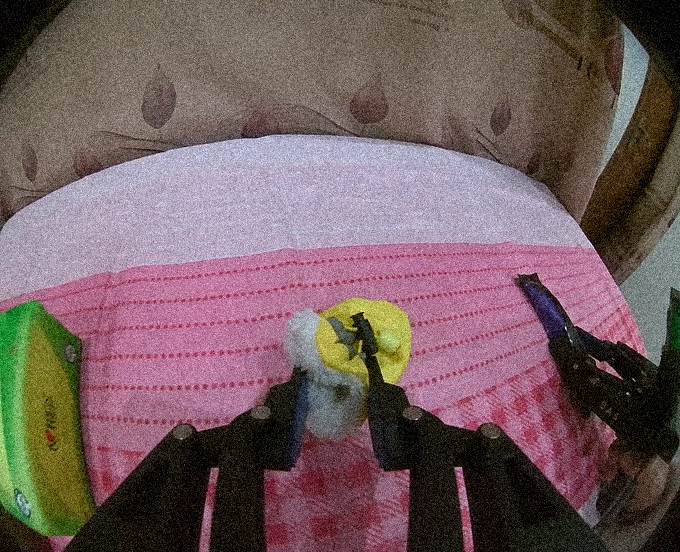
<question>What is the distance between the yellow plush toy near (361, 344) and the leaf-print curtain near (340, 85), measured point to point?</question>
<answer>32.1 cm</answer>
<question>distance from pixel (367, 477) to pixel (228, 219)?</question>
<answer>21.4 cm</answer>
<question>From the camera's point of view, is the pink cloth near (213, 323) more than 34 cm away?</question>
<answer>No</answer>
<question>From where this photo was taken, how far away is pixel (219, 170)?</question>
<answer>24.4 cm</answer>
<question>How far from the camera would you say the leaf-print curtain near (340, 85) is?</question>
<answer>25.7 cm</answer>
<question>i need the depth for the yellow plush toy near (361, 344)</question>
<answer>10.9 cm</answer>
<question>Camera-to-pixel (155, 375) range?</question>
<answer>12.3 cm</answer>
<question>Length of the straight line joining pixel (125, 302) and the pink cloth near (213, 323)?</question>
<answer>7.6 cm</answer>
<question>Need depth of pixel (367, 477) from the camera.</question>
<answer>11.2 cm</answer>
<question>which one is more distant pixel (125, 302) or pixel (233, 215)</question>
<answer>Pixel (233, 215)</answer>
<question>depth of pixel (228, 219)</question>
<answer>20.4 cm</answer>
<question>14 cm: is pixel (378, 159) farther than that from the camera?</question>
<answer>Yes</answer>
